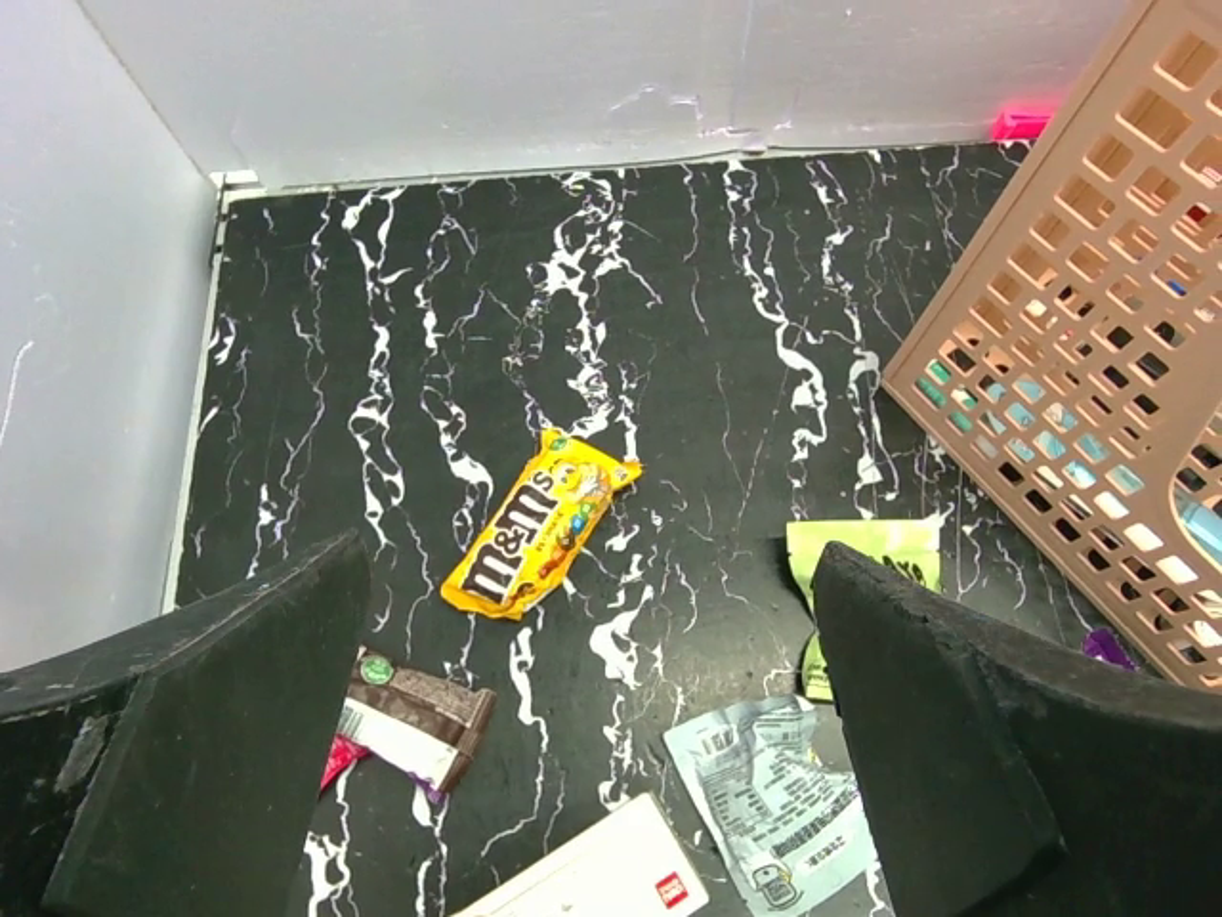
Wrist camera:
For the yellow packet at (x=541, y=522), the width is 52mm.
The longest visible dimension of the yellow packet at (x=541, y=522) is 115mm.
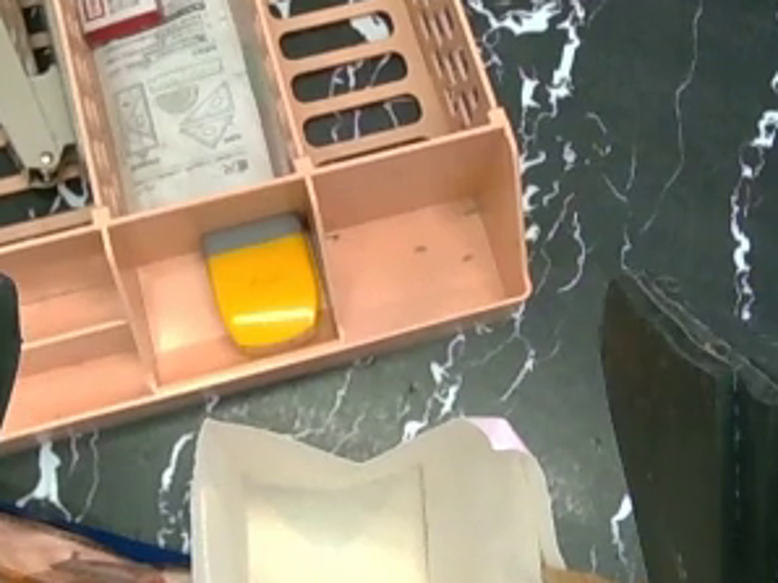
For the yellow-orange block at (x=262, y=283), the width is 43mm.
